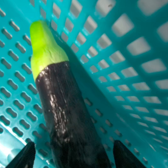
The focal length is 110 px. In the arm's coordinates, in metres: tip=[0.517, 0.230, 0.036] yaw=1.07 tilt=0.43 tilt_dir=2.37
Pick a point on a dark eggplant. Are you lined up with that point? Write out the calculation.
Dark eggplant: pixel (57, 93)
Spot straight below the gripper: (71, 147)
Gap right in the image ≈ -0.011 m
Gap up in the image ≈ 0.047 m
Image right, in the arm's axes = (cos(yaw), sin(yaw)) = (cos(1.07), sin(1.07)) = (0.480, 0.877)
Image up, in the arm's axes = (-sin(yaw), cos(yaw)) = (-0.877, 0.480)
Move = gap right · image right + gap up · image up = -0.011 · (0.480, 0.877) + 0.047 · (-0.877, 0.480) = (-0.046, 0.013) m
New position = tip + move = (0.517, 0.230) + (-0.046, 0.013) = (0.471, 0.243) m
Length of the move = √((-0.046)² + 0.013²) = 0.048 m
Lined up (within 0.02 m)? 0.048 ≥ 0.02, so no
